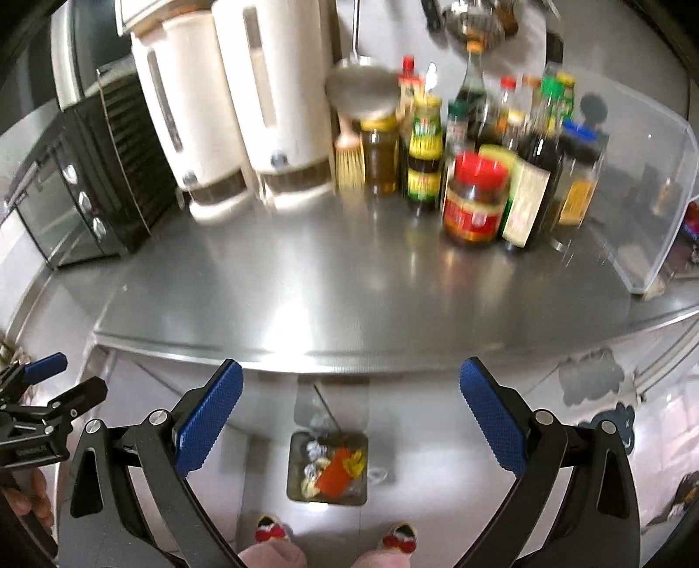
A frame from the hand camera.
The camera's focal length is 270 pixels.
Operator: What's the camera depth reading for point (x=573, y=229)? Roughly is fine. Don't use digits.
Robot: Twenty-nine centimetres
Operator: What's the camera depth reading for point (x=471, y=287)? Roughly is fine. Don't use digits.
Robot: Thirty centimetres
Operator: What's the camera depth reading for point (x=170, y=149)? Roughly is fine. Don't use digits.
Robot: Thirty-five centimetres
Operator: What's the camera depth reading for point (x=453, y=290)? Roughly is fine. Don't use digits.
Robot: Thirty centimetres
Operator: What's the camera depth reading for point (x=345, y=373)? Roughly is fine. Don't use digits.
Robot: Twenty-four centimetres
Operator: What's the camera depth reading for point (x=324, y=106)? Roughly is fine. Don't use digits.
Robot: Thirty-six centimetres
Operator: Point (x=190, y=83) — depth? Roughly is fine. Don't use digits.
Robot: Twenty-seven centimetres
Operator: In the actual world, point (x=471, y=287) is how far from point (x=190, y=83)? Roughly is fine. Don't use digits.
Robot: Fifty-one centimetres
